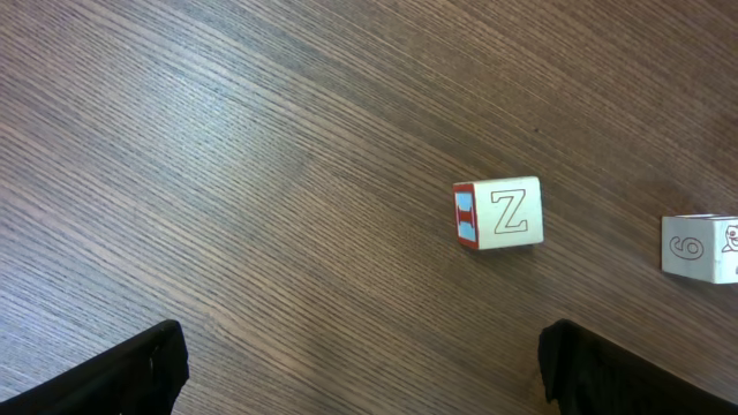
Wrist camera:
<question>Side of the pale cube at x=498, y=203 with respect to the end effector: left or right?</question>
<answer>Right, that's it.</answer>
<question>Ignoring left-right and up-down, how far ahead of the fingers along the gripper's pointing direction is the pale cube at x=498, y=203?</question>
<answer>Roughly 8 centimeters.</answer>
